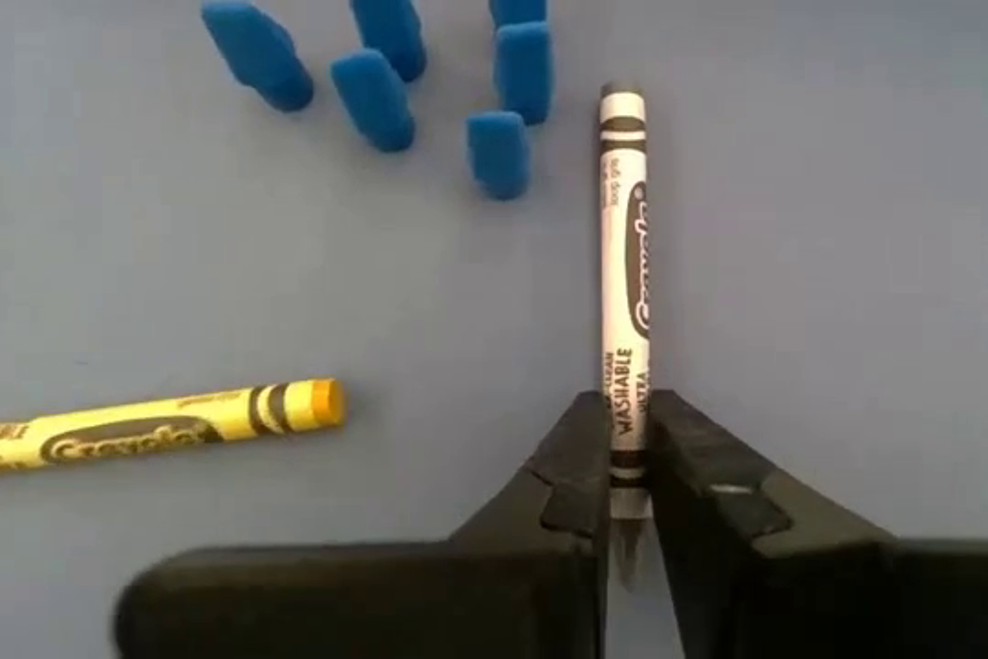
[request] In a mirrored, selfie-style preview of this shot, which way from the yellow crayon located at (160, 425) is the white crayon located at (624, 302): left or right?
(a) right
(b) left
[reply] b
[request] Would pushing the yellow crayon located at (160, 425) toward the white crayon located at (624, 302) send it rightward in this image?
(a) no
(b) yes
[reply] b
